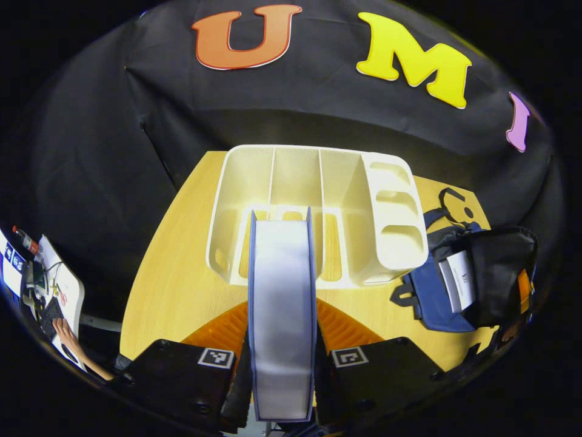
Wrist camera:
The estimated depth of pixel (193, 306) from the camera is 12.1 in.
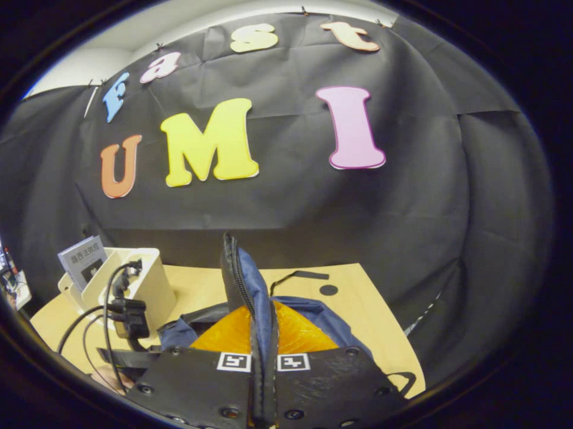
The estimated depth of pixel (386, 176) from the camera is 20.6 in.
